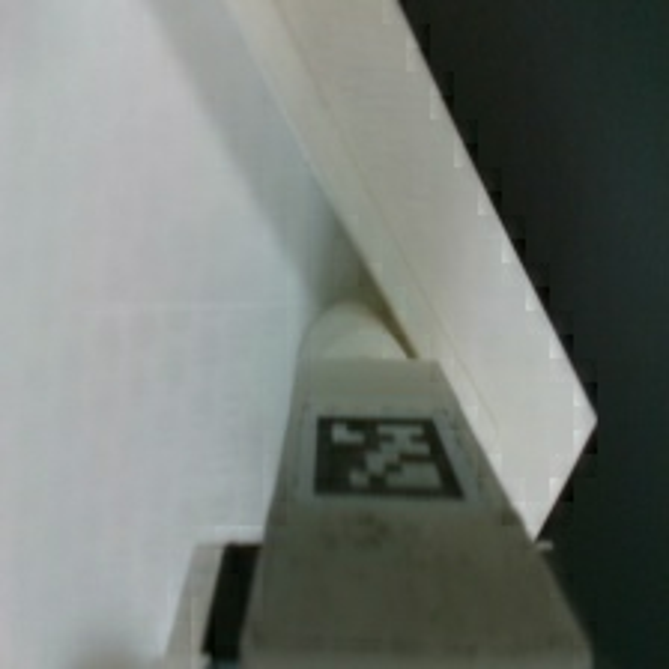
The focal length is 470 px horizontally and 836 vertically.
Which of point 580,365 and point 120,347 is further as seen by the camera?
point 580,365

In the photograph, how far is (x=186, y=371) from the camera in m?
0.136

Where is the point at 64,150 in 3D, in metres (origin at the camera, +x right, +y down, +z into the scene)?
(-0.073, -0.027, 0.126)

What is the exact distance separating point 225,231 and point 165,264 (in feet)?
0.057

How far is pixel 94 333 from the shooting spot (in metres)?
0.132

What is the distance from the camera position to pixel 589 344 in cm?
15.4

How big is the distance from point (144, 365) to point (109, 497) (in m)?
0.024

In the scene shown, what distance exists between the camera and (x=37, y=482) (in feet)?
0.440

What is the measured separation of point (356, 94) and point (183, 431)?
7.4cm

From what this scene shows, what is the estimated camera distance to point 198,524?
5.56 inches

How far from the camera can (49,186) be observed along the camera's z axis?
0.126 metres

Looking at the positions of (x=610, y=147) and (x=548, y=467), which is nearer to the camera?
(x=548, y=467)

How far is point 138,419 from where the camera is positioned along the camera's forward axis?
13.6 centimetres

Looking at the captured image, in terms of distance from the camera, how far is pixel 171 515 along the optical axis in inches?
5.51

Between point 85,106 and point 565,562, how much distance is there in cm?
16.8

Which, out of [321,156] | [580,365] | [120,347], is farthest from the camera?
[580,365]

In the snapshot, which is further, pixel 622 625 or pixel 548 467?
pixel 622 625

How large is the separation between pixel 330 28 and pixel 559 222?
0.084m

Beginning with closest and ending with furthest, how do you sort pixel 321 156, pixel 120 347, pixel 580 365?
pixel 321 156 → pixel 120 347 → pixel 580 365

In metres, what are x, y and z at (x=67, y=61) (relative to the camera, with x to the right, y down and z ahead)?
(-0.071, -0.039, 0.123)

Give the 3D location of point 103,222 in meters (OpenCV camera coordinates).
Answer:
(-0.064, -0.016, 0.129)

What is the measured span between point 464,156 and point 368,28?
0.029 metres

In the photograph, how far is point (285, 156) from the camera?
0.437 ft
